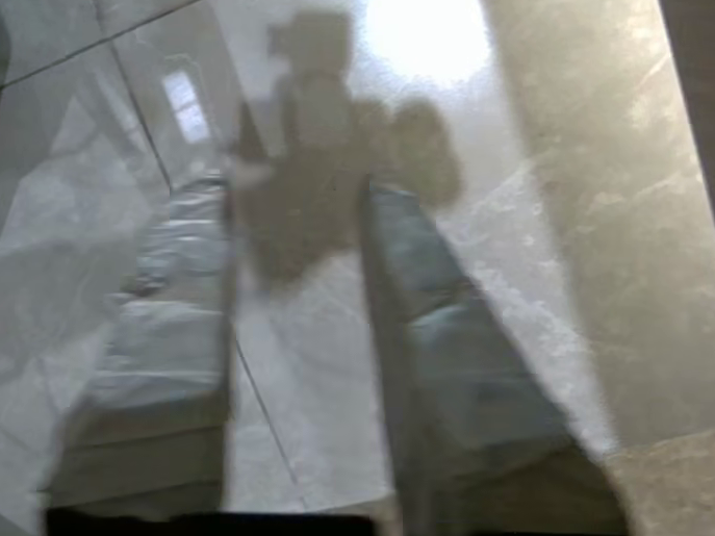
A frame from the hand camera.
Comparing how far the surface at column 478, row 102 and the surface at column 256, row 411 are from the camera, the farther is the surface at column 256, row 411.
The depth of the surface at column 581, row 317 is 70.6 cm.
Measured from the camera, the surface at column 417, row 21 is 61.6 cm away.
